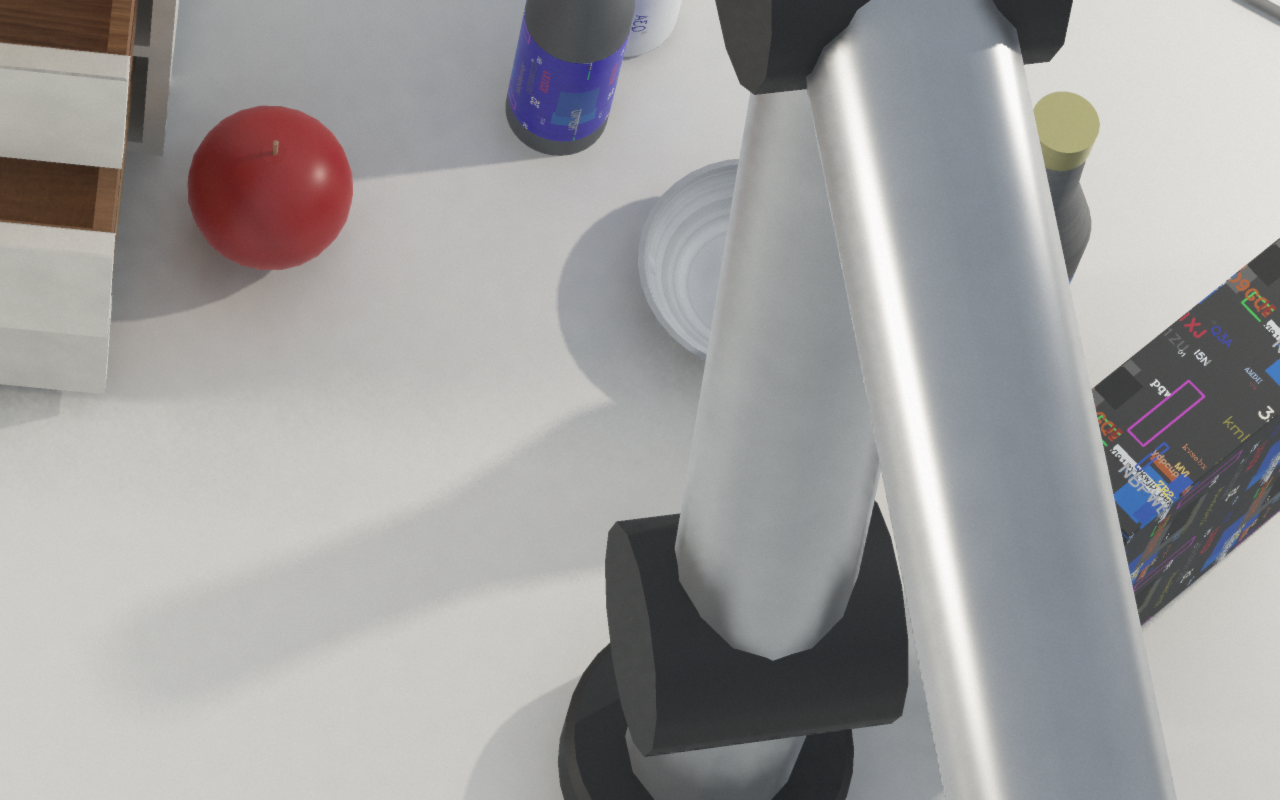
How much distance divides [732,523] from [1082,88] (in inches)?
20.46

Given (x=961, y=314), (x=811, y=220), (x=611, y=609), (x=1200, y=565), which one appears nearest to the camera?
(x=961, y=314)

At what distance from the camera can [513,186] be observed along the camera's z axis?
2490mm

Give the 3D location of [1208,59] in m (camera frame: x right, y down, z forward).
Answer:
(0.276, -0.166, 2.565)

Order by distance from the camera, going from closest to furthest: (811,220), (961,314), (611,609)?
(961,314)
(811,220)
(611,609)

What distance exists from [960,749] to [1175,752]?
26.89 inches

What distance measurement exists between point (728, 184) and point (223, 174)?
245 millimetres

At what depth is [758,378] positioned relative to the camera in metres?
2.022

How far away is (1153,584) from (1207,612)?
0.269 feet

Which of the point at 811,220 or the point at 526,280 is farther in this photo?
the point at 526,280

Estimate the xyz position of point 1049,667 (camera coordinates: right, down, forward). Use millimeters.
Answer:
(135, 88, 1734)

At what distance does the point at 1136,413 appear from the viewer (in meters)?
2.254

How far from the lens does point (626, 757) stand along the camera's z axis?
2.339 meters

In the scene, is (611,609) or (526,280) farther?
(526,280)

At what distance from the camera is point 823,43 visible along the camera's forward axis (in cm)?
181.6

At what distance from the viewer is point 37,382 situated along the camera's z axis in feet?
7.871

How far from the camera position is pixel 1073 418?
1771 millimetres

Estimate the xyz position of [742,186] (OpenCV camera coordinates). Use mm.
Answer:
(38, -79, 1960)

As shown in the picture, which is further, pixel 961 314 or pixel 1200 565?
pixel 1200 565

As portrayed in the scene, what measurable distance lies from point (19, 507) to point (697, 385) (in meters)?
0.320

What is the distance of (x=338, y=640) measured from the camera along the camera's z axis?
238.3 cm

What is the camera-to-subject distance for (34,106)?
7.213 ft

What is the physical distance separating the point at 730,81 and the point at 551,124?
104 millimetres
